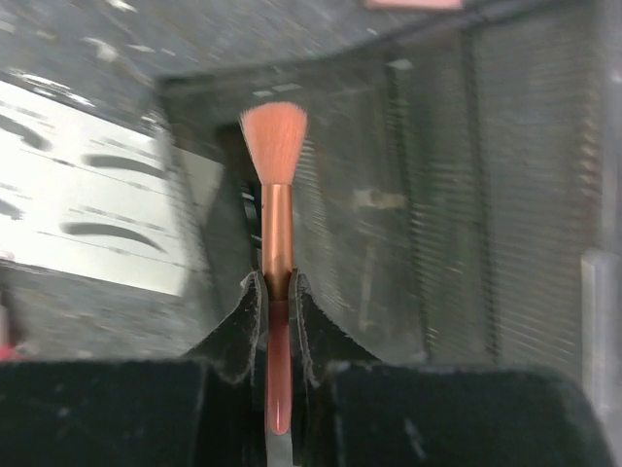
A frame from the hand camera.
how far is it the copper-handled brush located at (274, 146) to the dark organizer tray located at (459, 194)
10.3 cm.
Estimate the distance that separates the surface at (434, 215) and the surface at (89, 48).
19.0 cm.
Let me know the depth of the dark organizer tray located at (459, 194).
20.1 cm.
how far the surface at (586, 23) from the surface at (56, 165)
22.2 cm.
Check if the surface at (56, 165) is closer to camera than the copper-handled brush located at (274, 146). (yes/no)
No.
